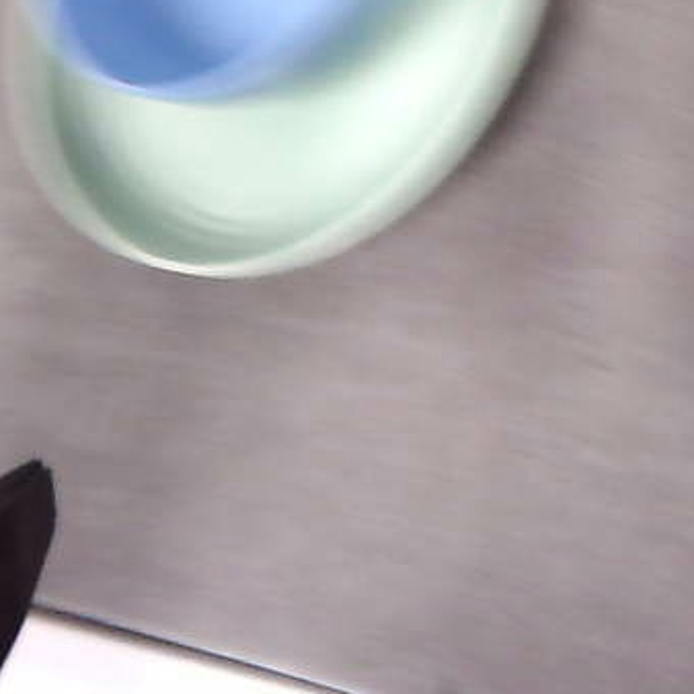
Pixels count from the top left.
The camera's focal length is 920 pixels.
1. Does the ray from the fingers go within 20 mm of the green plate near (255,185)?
no
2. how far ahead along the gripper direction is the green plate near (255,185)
The green plate near (255,185) is 203 mm ahead.
